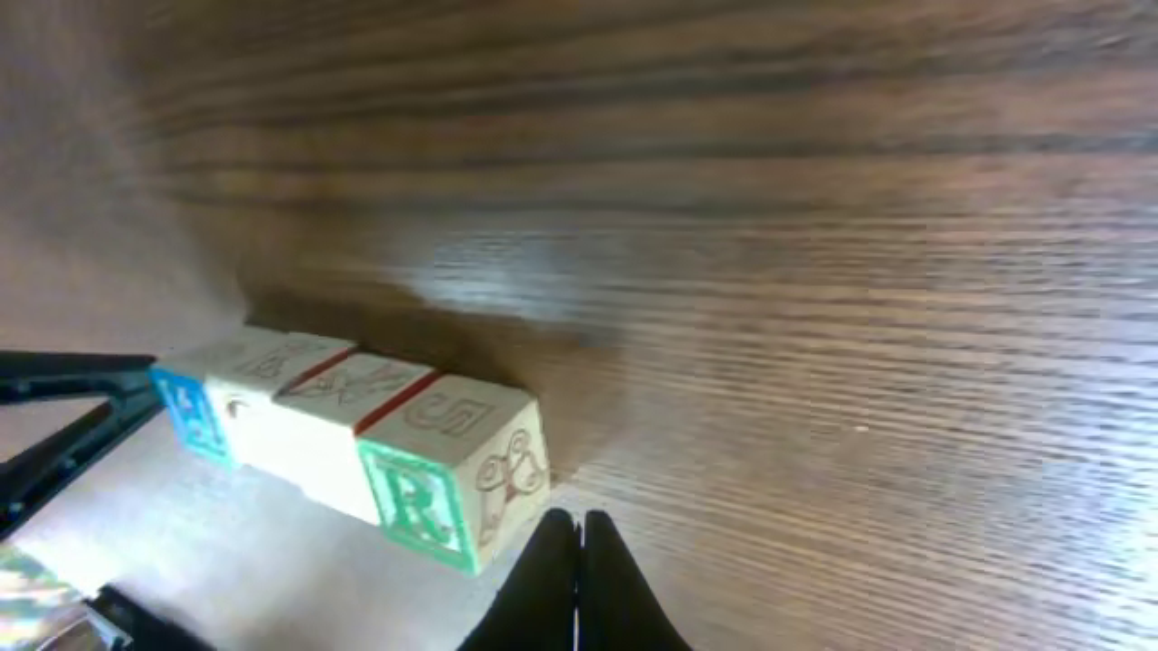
Input: how wide would u say the cube @ (453, 451) is
Output: 1.7 inches.
Input: Estimate the camera's range to the faintly marked block @ (322, 409).
Output: 5.4 inches.
Input: In this picture, how far from the camera is the cube @ (453, 451)?
Output: 4.8 inches.
